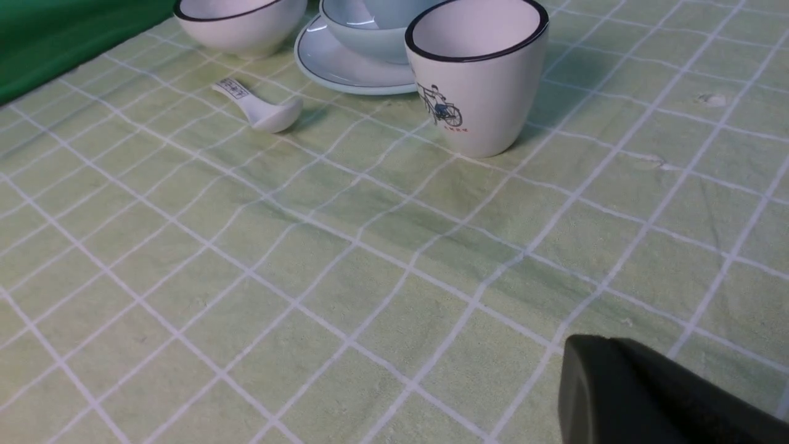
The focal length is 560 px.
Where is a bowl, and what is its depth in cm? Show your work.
Location: (242, 28)
Edges: (183, 29), (293, 29)
Apparent size = 293 - 183 = 110 px
Physical size ≈ 8.7 cm
Depth = focal length · physical size / apparent size = 560 · 8.7 / 110 = 44.3 cm
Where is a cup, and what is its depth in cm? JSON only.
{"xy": [475, 39], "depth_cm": 33.8}
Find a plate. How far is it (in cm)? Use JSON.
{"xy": [341, 69], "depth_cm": 43.3}
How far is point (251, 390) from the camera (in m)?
0.255
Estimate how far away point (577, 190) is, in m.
0.310
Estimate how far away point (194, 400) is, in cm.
25.7
